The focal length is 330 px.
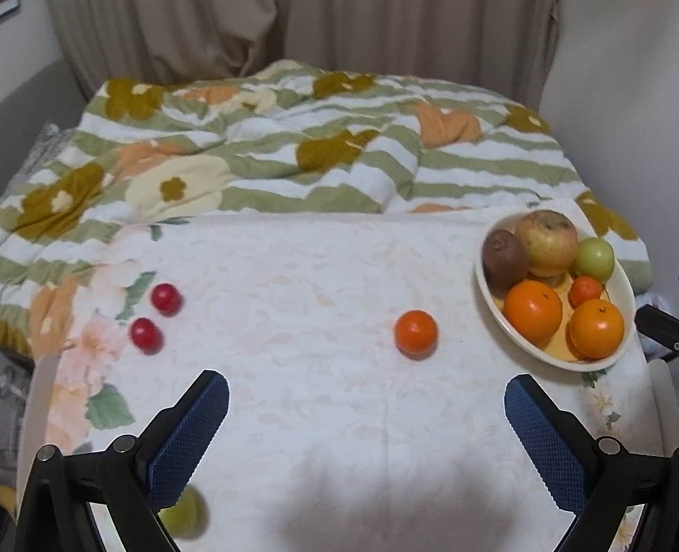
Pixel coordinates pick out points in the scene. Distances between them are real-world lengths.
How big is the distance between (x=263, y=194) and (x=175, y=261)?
36.6 cm

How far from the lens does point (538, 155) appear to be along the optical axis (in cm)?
75.1

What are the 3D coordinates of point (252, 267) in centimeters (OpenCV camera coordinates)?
(-9.2, -0.9, 33.8)

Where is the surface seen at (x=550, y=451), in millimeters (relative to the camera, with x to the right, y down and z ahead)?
(58, 49, 68)

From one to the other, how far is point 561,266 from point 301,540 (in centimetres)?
33.5

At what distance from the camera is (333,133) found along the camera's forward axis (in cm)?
80.8

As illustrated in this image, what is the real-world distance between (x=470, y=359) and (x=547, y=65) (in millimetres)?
1349

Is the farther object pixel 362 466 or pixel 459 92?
pixel 459 92

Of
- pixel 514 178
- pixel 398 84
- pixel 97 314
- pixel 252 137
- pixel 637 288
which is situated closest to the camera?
pixel 97 314

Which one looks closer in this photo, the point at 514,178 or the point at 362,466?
the point at 362,466

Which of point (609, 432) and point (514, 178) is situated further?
point (514, 178)

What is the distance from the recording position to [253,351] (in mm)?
282

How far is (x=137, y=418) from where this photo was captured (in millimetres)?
241

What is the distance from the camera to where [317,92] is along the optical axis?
3.202 feet

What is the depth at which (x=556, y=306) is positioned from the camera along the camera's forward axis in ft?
0.782

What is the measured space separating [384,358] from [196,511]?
0.207 metres

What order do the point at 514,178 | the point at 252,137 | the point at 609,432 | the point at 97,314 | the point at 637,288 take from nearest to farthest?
1. the point at 609,432
2. the point at 97,314
3. the point at 637,288
4. the point at 514,178
5. the point at 252,137

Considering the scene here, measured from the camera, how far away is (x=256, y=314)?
304mm

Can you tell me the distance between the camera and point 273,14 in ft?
2.925

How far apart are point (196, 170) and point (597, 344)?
0.808m

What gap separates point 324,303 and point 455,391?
0.469ft

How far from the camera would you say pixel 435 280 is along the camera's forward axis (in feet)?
1.049

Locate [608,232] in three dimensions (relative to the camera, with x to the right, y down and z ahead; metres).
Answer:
(0.506, -0.087, 0.465)
